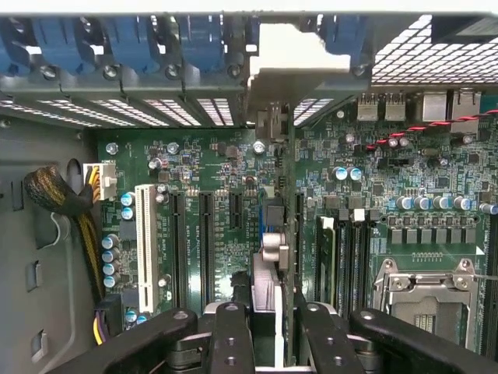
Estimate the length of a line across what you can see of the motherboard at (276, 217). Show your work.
Real span: about 27.4 cm
Edge pixels: (102, 206), (489, 232)
Span in the image = sqrt((489 - 102)^2 + (232 - 206)^2) = 388 px
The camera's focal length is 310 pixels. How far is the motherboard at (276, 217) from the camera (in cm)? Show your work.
Depth = focal length * real span / span in the image = 310 * 27.4 / 388 = 21.9 cm
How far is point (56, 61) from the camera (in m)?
0.090
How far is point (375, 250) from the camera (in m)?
0.217
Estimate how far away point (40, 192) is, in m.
0.142
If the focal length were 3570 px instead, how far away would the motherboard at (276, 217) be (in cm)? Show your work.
Depth = focal length * real span / span in the image = 3570 * 27.4 / 388 = 252.1 cm
